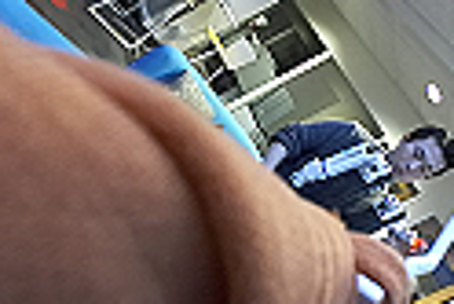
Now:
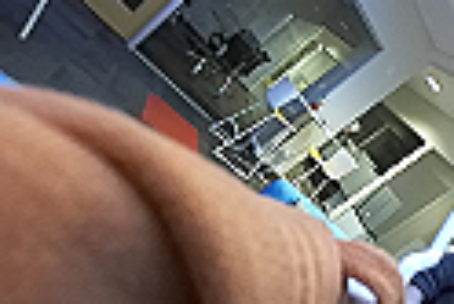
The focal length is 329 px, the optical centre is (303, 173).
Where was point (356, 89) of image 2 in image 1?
out of view
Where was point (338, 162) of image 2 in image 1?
[237, 52]
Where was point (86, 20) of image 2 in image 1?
out of view
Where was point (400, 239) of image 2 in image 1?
hidden
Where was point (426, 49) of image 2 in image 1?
out of view
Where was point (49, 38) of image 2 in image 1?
out of view
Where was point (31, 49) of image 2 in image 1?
out of view
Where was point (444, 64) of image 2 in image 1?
out of view
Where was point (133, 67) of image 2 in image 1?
out of view
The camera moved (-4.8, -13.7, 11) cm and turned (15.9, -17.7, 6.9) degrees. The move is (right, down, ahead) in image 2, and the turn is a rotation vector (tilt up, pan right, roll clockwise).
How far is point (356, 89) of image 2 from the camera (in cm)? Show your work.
In image 1: out of view, so can't triangulate
Estimated depth ≈ 378.5 cm
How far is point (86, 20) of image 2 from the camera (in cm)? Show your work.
In image 1: out of view, so can't triangulate
Estimated depth ≈ 266.8 cm
